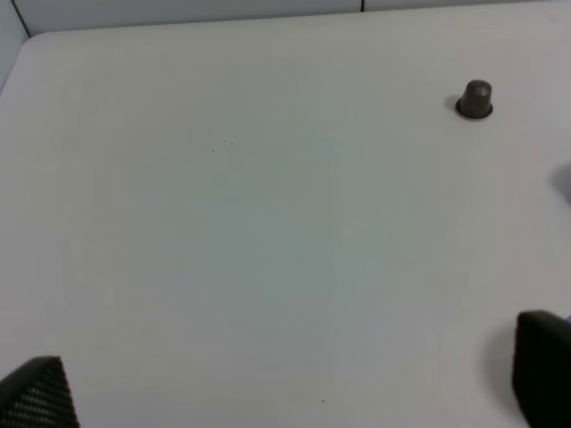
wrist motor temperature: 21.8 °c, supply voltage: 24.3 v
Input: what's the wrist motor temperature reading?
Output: the wrist motor is at 21.8 °c.
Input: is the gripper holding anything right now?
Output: no, there's nothing between its fingers.
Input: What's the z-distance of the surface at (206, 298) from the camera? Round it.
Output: 17 in
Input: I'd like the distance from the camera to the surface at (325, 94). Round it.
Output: 23 in
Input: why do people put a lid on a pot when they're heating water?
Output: it keeps the heat in so the water boils faster.
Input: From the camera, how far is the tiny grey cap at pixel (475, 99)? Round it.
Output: 21 in
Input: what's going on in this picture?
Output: a gripper with black fingertips is over a mostly bare white tabletop, with a small dark knob-like piece near the far right and something only just in view at the right edge.
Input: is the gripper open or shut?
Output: wide open
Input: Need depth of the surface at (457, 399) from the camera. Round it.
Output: 14 in
